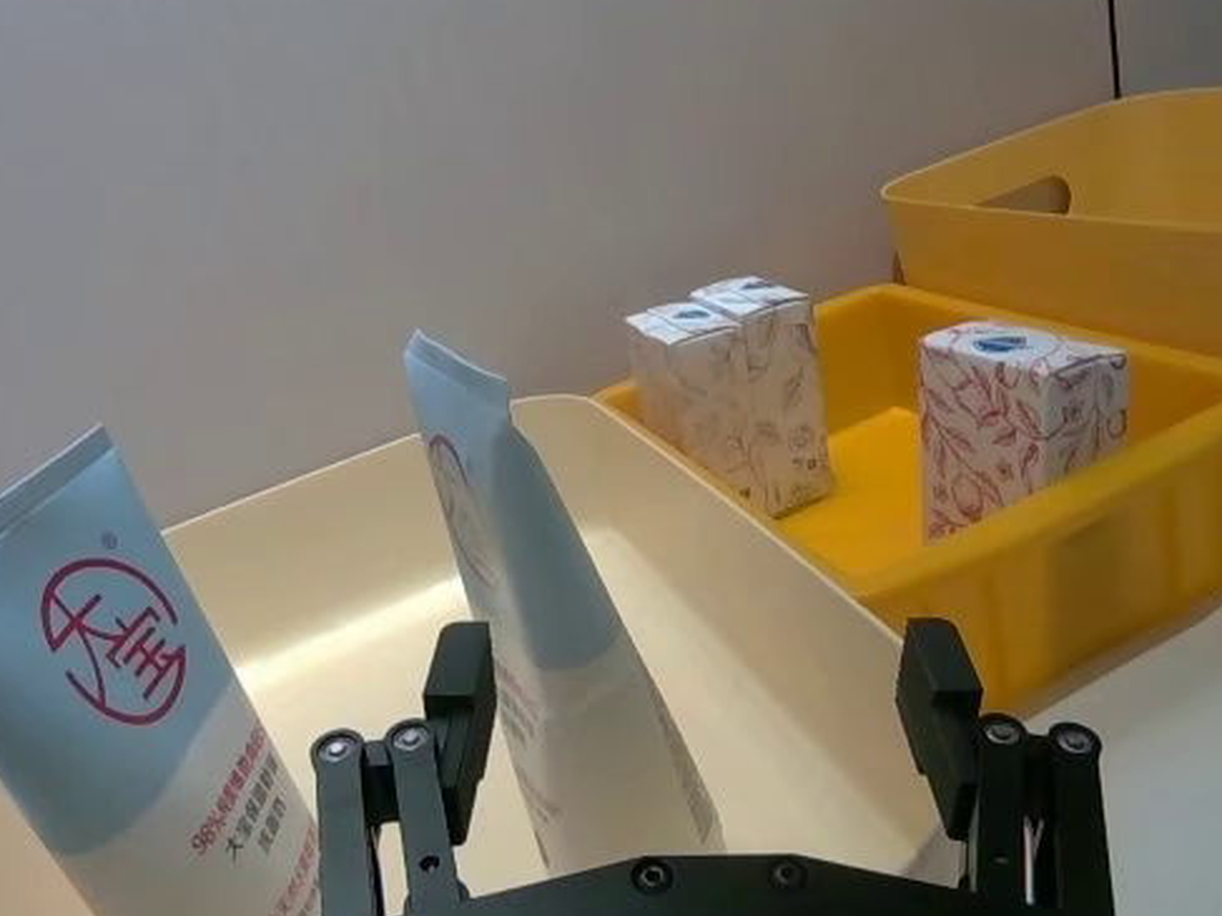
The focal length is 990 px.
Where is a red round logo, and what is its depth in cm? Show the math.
Position in the image: (106, 616)
Edge pixels: (74, 563), (162, 715)
Size in pixels = sqrt((162 - 74)^2 + (715 - 563)^2) = 176 px
Physical size ≈ 3.7 cm
Distance from the camera = focal length * physical size / size in pixels = 990 * 3.7 / 176 = 20.8 cm
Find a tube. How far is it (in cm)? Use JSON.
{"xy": [51, 623], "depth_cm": 19.5}
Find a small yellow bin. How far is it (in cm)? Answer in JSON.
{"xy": [1122, 543], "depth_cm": 31.6}
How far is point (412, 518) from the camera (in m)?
0.474
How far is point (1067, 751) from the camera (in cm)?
15.0
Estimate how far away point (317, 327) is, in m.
0.444
